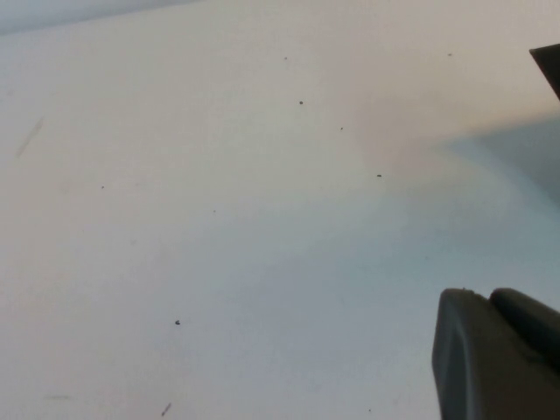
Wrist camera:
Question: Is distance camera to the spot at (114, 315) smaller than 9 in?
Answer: no

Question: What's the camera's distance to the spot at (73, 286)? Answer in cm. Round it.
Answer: About 35 cm.

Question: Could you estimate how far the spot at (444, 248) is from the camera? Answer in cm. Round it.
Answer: Depth: 32 cm.

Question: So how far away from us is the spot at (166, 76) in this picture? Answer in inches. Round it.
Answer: It's roughly 20 in from the lens.

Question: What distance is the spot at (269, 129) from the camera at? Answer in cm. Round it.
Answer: Somewhere near 42 cm.

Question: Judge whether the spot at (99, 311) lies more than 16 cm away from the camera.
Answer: yes

